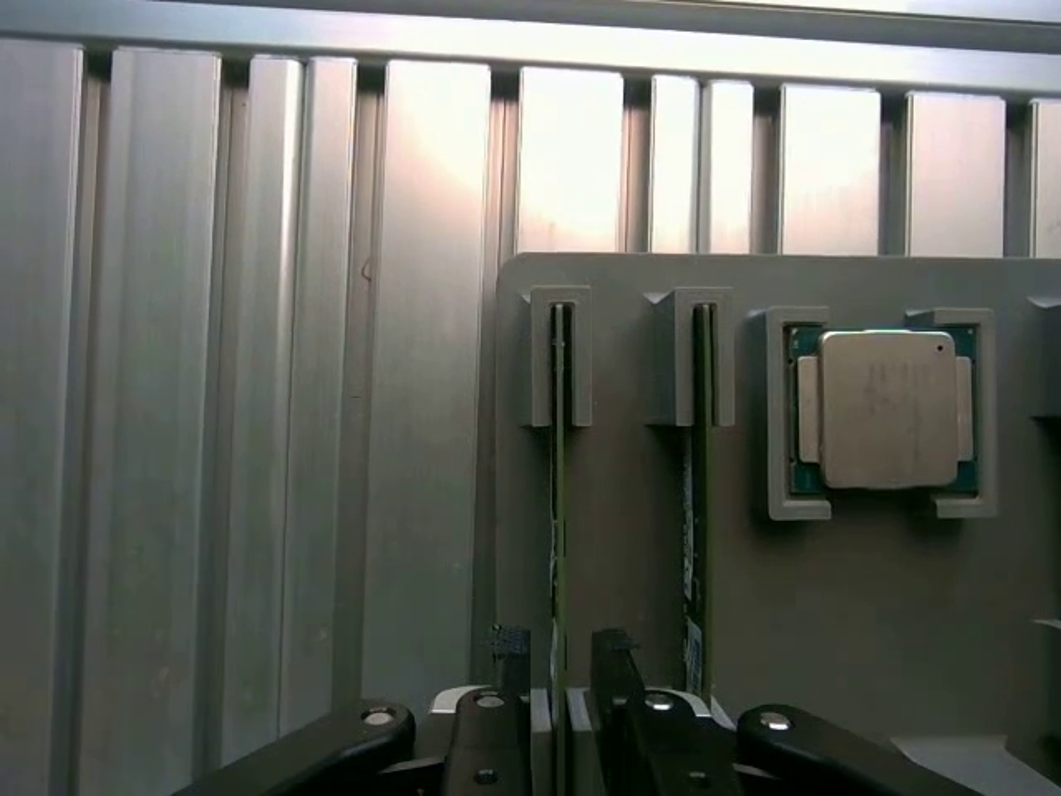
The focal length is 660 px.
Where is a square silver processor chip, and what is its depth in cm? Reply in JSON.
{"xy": [889, 385], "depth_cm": 17.5}
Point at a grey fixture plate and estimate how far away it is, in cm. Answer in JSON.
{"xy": [882, 617], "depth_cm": 18.8}
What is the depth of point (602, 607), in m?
0.184
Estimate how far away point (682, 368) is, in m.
0.165
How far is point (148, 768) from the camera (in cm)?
18.5
